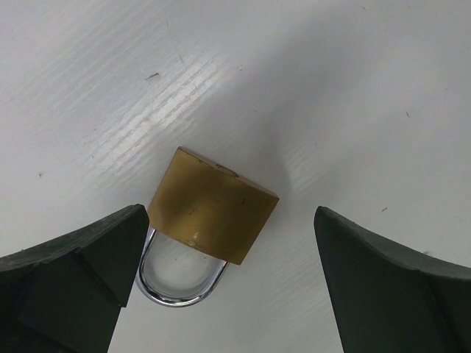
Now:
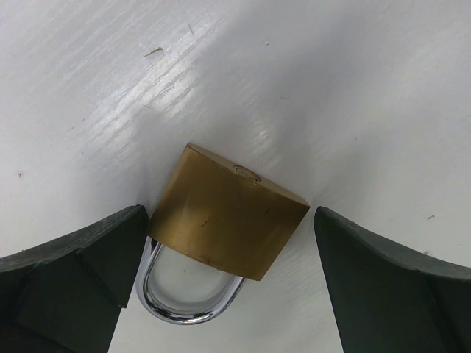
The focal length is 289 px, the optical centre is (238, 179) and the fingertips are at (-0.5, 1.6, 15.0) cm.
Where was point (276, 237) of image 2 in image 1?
[252, 226]
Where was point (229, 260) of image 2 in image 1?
[213, 245]
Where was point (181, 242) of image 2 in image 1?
[172, 228]
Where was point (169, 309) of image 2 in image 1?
[161, 292]
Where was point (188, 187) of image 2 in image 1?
[179, 181]
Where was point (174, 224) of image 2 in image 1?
[167, 213]
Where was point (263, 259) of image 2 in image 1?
[240, 242]
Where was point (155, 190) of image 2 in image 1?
[152, 187]
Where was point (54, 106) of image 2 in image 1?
[72, 118]
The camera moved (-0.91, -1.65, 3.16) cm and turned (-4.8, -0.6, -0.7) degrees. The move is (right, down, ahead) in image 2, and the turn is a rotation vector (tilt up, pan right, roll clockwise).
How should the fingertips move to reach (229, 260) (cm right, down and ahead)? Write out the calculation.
Match in image 1: (213, 245)
Lens distortion: small
Corrected for the turn = (213, 245) rotated by (4.8, 0.6, 0.7) degrees = (216, 220)
Disparity in y = 220 − 260 = -40 px
Pixels from centre = 220 − 179 = 41 px
Depth = (focal length × move down − pixels from centre × move ahead) ÷ disparity = (289 × (-1.65) − 41 × 3.16) ÷ (-40) = (-476.85 − 129.56) ÷ (-40) = -606.41 ÷ (-40) = 15.2 cm
Right of the camera = (x − centre x) × depth ÷ focal length = (229 − 238) × 15.2 ÷ 289 = -0.5 cm
Down from the camera = (y − centre y) × depth ÷ focal length = (260 − 179) × 15.2 ÷ 289 = 4.3 cm
Offset = (right, down, depth) − fingertips = (-0.5, 4.3, 15.2) − (-0.5, 1.6, 15.0) = (0.0, 2.7, 0.2) cm
Between the fingers? no
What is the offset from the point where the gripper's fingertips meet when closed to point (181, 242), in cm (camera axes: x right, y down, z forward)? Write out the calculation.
Match in image 1: (172, 228)
Lens distortion: small
Corrected for the turn = (172, 228) rotated by (4.8, 0.6, 0.7) degrees = (175, 203)
Disparity in y = 203 − 242 = -39 px
Pixels from centre = 203 − 179 = 24 px
Depth = (focal length × move down − pixels from centre × move ahead) ÷ disparity = (289 × (-1.65) − 24 × 3.16) ÷ (-39) = (-476.85 − 75.84) ÷ (-39) = -552.69 ÷ (-39) = 14.2 cm
Right of the camera = (x − centre x) × depth ÷ focal length = (181 − 238) × 14.2 ÷ 289 = -2.8 cm
Down from the camera = (y − centre y) × depth ÷ focal length = (242 − 179) × 14.2 ÷ 289 = 3.1 cm
Offset = (right, down, depth) − fingertips = (-2.8, 3.1, 14.2) − (-0.5, 1.6, 15.0) = (-2.3, 1.5, -0.8) cm
Between the fingers? maybe
